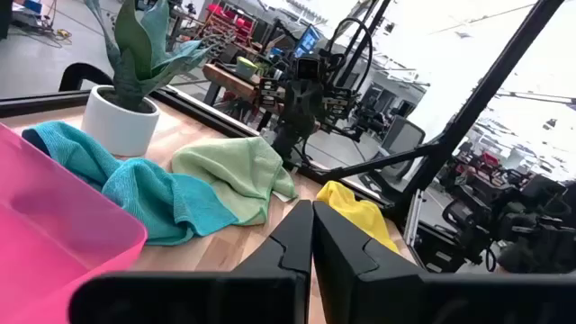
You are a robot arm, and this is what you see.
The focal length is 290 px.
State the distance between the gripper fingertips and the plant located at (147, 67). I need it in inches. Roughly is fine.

16 inches

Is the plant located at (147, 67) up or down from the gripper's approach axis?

up

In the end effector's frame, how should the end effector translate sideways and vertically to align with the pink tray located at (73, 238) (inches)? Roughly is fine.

8 inches left / 4 inches down

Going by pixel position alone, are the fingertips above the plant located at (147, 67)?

no

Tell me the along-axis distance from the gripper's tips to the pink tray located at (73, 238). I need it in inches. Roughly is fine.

5 inches

